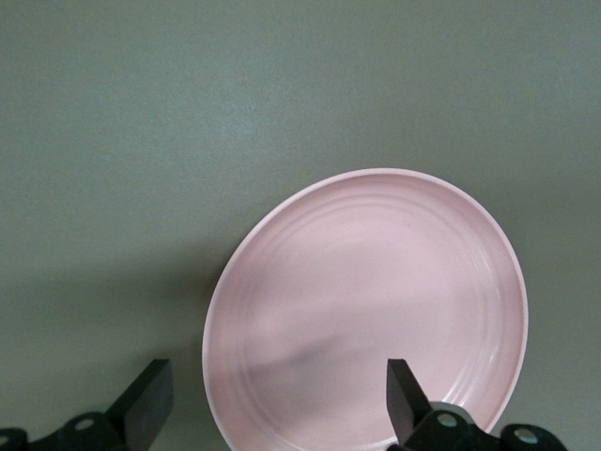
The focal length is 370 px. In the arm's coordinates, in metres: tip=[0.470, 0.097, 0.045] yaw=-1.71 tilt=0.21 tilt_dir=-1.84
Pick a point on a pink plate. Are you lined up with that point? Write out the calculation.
Pink plate: at (378, 265)
Going straight down, the gripper lands at: (268, 328)
Gap right in the picture ≈ 0.069 m
Gap up in the picture ≈ 0.032 m
Picture right, in the arm's axes = (cos(yaw), sin(yaw)) = (cos(-1.71), sin(-1.71)) = (-0.139, -0.990)
Picture up, in the arm's axes = (-sin(yaw), cos(yaw)) = (0.990, -0.139)
Move = gap right × picture right + gap up × picture up = 0.069 × (-0.139, -0.990) + 0.032 × (0.990, -0.139) = (0.022, -0.073) m
New position = tip + move = (0.470, 0.097) + (0.022, -0.073) = (0.492, 0.024) m
Distance to move = √(0.022² + (-0.073)²) = 0.076 m
Lined up (within 0.02 m)? 0.076 ≥ 0.02, so no
